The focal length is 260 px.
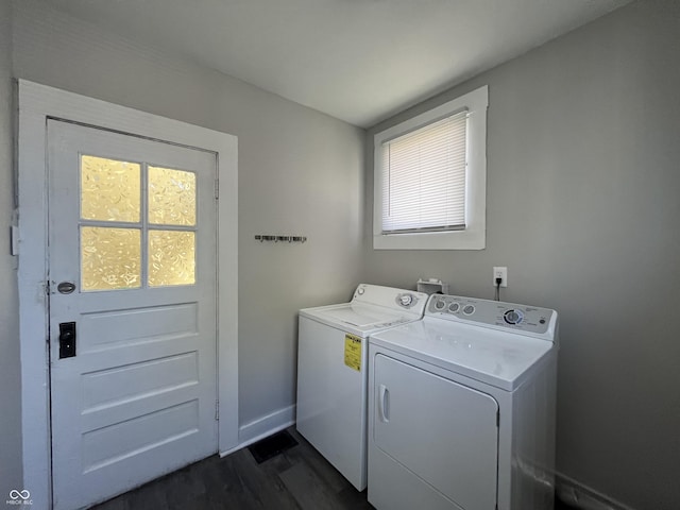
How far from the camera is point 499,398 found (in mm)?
907

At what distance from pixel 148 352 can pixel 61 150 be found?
110cm

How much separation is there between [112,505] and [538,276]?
8.45 ft

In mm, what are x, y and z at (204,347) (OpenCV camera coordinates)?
(-854, 586, 1664)

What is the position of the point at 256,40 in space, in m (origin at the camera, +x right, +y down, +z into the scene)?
(-0.46, -1.17, 1.44)

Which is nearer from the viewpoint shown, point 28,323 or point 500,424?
point 500,424

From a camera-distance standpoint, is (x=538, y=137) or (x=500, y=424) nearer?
(x=500, y=424)

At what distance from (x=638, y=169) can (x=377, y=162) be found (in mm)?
1631

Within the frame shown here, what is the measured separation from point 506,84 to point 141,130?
212 centimetres

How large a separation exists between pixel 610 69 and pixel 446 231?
3.58 feet

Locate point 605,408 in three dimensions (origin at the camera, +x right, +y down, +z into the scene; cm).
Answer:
(130, 75, 129)

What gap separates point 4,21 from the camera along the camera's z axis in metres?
1.10

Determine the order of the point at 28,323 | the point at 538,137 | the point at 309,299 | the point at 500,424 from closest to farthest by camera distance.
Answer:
1. the point at 500,424
2. the point at 28,323
3. the point at 538,137
4. the point at 309,299

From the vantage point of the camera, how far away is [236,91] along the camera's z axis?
1.76 m

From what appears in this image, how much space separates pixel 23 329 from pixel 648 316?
2.80 m

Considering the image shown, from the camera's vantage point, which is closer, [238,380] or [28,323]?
[28,323]

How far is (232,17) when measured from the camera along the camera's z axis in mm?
1304

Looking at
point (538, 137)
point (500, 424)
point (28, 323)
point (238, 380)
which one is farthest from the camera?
point (238, 380)

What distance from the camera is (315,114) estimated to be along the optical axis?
6.99 feet

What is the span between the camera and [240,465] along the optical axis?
1629 millimetres

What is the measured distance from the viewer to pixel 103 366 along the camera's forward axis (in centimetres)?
138

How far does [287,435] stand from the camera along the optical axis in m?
1.92

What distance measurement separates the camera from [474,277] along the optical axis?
1.75 meters
